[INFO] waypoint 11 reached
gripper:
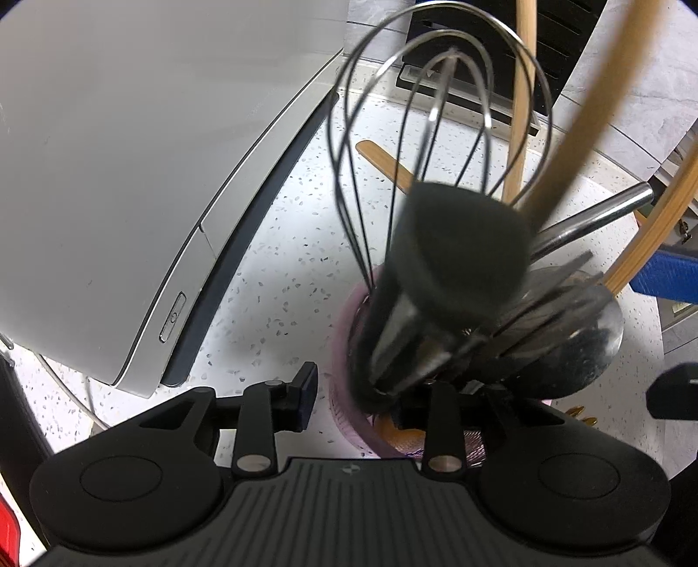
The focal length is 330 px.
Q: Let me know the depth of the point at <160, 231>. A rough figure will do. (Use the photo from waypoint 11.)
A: about 13 cm
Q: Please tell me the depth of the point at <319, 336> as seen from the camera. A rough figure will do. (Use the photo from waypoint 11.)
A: about 21 cm
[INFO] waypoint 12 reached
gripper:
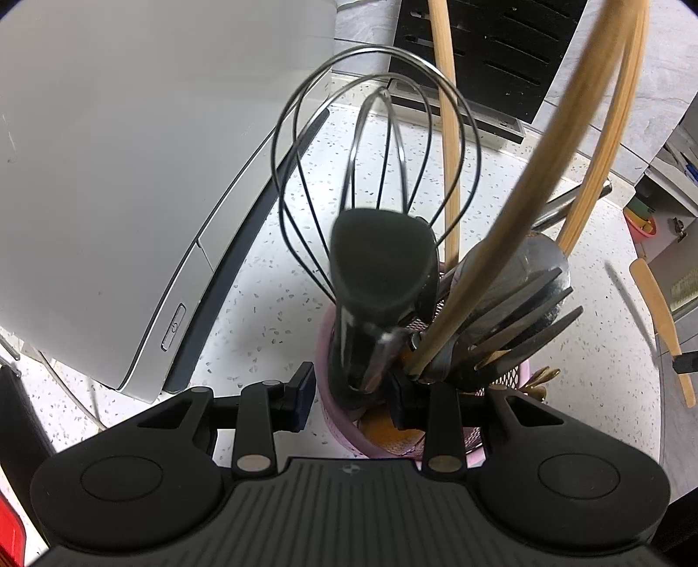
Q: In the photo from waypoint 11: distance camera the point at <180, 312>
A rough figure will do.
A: about 17 cm
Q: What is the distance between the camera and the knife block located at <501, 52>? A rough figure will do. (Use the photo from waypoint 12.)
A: about 22 cm
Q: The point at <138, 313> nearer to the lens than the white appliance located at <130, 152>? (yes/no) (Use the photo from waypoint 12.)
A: no
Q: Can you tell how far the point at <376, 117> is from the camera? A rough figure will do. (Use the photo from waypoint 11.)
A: about 33 cm
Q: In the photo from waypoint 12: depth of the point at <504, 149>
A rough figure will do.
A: about 36 cm
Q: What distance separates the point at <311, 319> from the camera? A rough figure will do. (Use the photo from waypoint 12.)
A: about 23 cm
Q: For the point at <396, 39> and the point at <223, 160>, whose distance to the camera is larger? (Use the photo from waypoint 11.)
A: the point at <396, 39>
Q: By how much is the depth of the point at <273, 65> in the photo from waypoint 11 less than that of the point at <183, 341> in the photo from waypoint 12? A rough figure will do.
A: 4 cm
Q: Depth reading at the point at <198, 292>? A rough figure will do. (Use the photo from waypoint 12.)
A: about 20 cm
